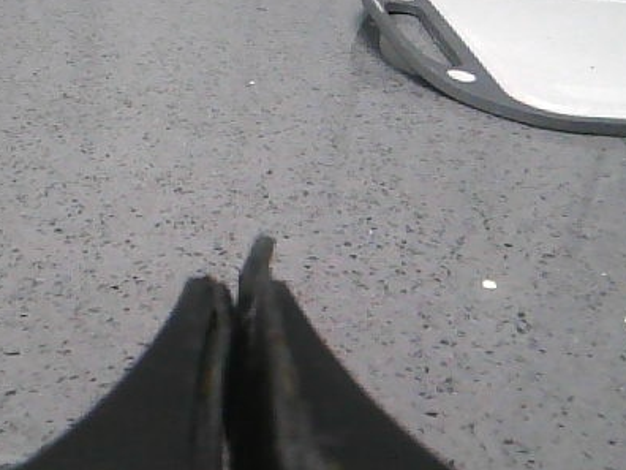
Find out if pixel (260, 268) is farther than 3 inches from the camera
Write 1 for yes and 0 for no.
1
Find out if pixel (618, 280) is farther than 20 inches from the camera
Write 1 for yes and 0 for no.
0
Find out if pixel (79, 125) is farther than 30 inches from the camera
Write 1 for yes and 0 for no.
0
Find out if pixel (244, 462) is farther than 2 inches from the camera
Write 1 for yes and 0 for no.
1
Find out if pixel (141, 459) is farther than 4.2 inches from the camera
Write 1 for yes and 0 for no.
0
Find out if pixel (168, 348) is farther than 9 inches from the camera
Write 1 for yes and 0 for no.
0
